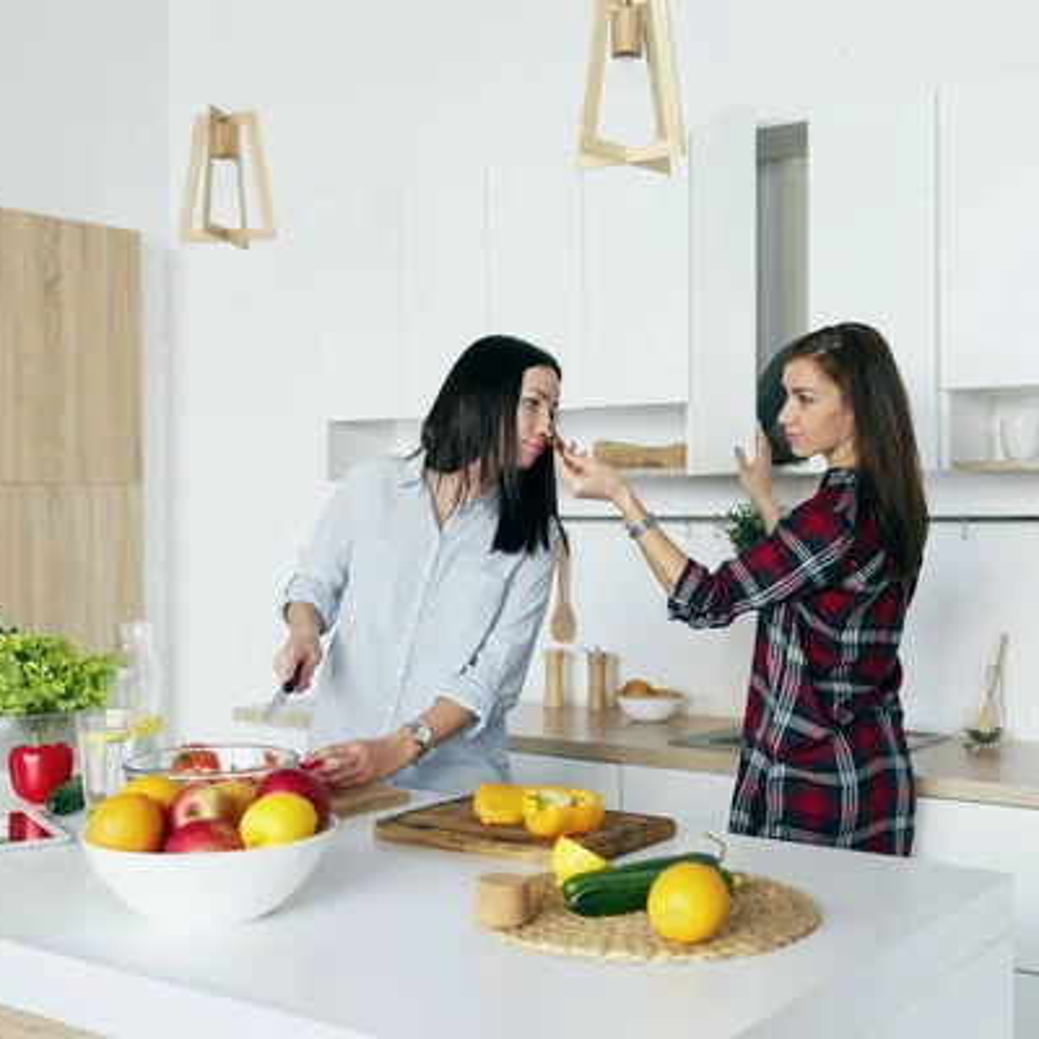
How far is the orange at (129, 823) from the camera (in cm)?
155.1
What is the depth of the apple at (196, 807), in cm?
161.8
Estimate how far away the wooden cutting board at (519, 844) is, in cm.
194.3
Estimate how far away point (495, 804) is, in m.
1.983
